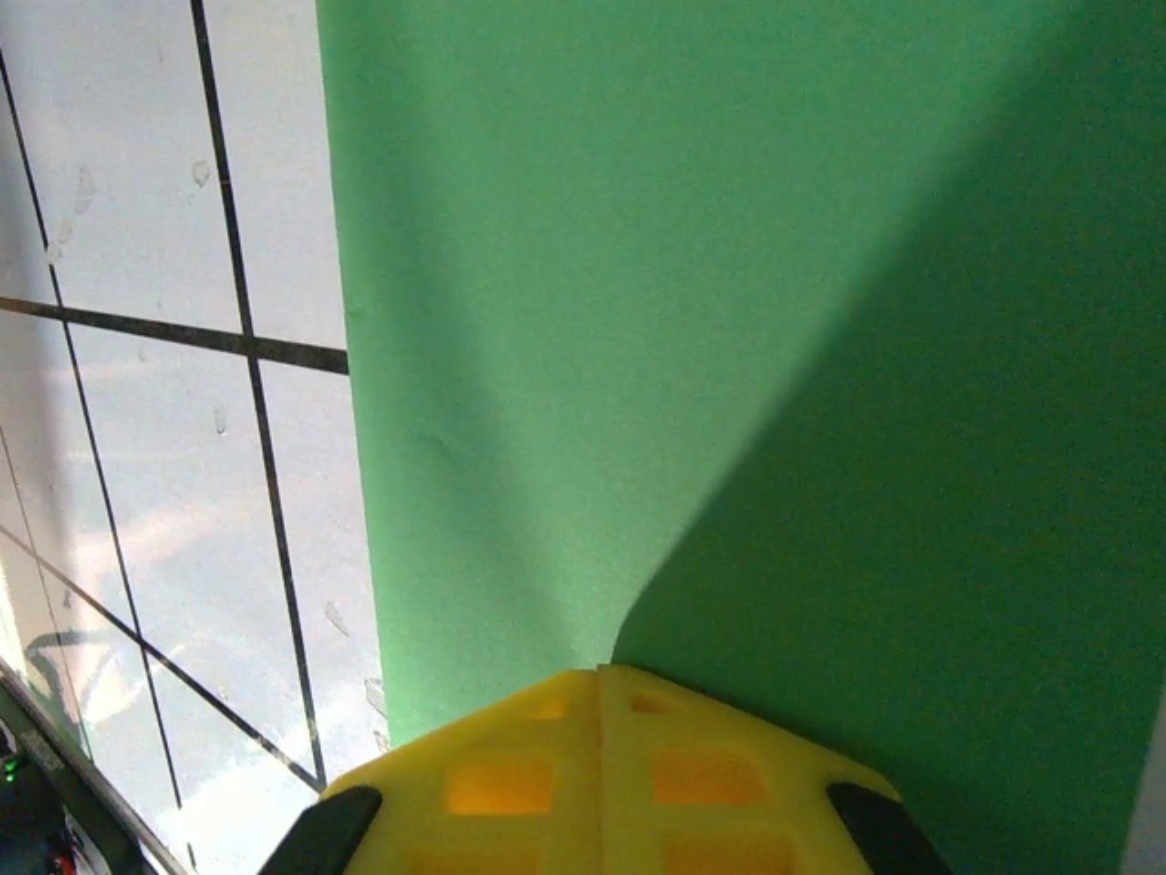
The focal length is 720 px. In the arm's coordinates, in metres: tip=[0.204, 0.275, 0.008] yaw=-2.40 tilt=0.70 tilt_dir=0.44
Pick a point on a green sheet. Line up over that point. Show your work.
Green sheet: at (658, 237)
Where the gripper would land: (607, 704)
Gap right in the image: about 0.009 m
Gap up in the image: about 0.058 m
Image right, in the arm's axes = (cos(yaw), sin(yaw)) = (cos(-2.40), sin(-2.40)) = (-0.737, -0.675)
Image up, in the arm's axes = (-sin(yaw), cos(yaw)) = (0.675, -0.737)
Move = gap right * image right + gap up * image up = 0.009 * (-0.737, -0.675) + 0.058 * (0.675, -0.737) = (0.033, -0.049) m
Target = tip + move = (0.204, 0.275) + (0.033, -0.049) = (0.237, 0.226) m
Length of the move = sqrt(0.033^2 + (-0.049)^2) = 0.059 m
Already lined up (within 0.02 m)? 0.059 >= 0.02, so no
